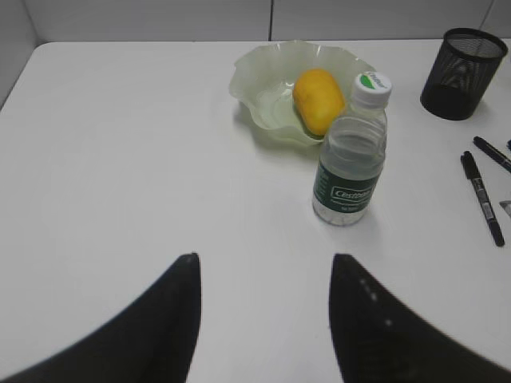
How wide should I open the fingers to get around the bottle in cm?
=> About 5.7 cm.
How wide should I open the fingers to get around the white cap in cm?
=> About 3.0 cm.
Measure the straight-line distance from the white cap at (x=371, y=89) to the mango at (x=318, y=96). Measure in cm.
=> About 19.5 cm.
